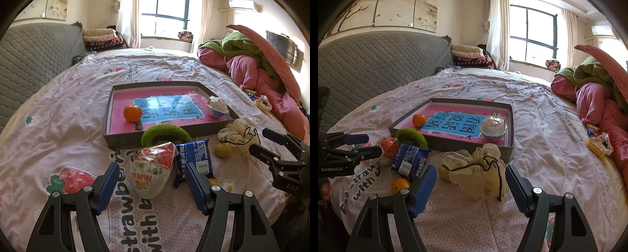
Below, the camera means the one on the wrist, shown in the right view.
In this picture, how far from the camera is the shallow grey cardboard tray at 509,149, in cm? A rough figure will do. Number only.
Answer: 20
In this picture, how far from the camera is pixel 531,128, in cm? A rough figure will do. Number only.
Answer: 31
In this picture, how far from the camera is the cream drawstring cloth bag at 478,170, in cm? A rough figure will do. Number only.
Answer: 13
